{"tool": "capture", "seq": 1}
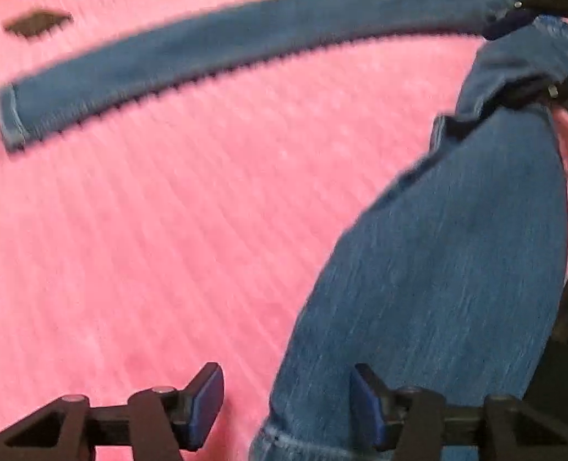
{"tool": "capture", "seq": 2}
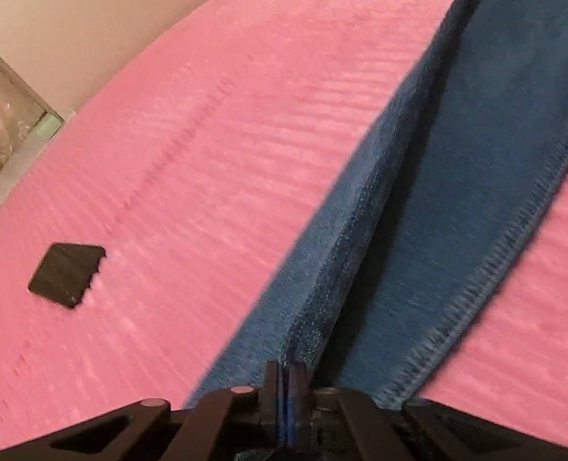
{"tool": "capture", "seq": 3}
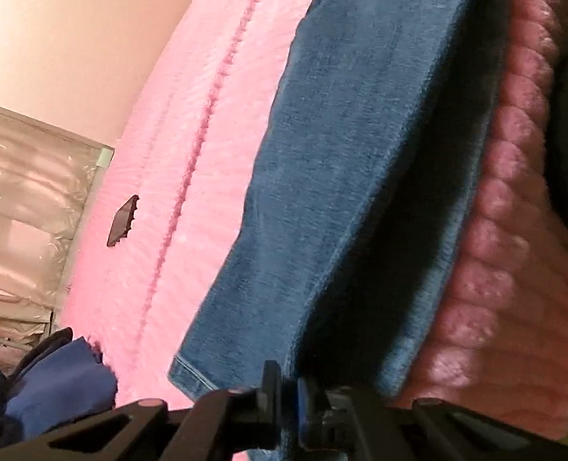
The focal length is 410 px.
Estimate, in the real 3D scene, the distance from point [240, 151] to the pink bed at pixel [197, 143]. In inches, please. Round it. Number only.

6

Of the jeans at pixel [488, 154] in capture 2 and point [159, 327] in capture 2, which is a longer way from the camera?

point [159, 327] in capture 2

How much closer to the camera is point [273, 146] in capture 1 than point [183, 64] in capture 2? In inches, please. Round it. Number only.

16

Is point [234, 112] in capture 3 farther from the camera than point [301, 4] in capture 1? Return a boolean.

false

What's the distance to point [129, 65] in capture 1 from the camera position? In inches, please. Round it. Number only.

14

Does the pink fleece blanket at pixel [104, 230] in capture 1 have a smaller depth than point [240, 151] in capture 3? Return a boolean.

true

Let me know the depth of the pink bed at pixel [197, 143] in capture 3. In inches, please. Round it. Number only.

19

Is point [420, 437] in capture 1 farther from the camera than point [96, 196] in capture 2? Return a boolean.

false

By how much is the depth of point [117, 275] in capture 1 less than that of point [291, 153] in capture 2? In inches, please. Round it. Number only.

5

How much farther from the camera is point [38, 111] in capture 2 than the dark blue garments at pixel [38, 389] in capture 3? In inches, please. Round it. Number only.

43

